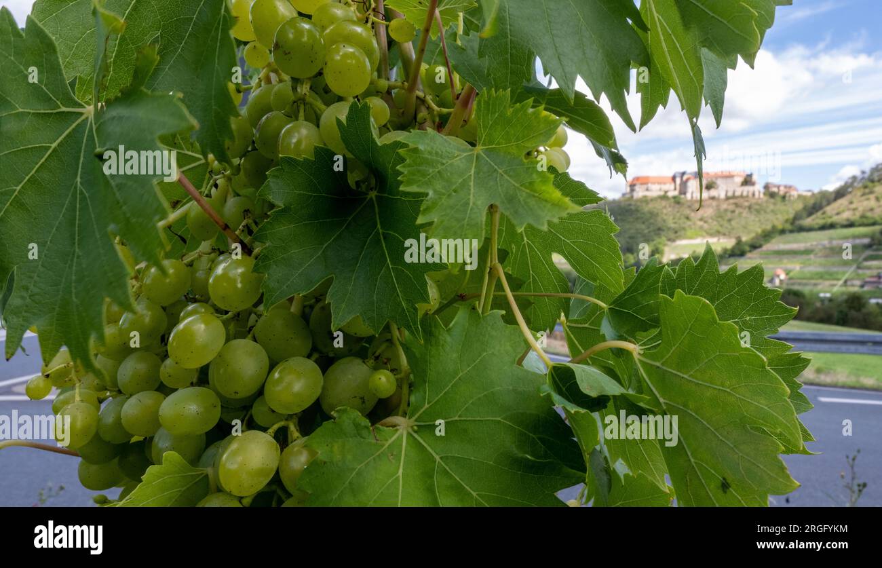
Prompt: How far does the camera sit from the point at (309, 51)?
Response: 0.235 m

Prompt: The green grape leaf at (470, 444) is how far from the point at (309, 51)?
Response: 0.138 m

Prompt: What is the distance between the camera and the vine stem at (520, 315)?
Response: 0.245 m

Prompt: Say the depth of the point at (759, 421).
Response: 0.227 m

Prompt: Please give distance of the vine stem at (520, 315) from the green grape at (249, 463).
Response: 0.101 m

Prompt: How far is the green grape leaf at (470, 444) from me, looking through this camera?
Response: 0.228 m

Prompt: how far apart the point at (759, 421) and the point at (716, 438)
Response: 0.015 m

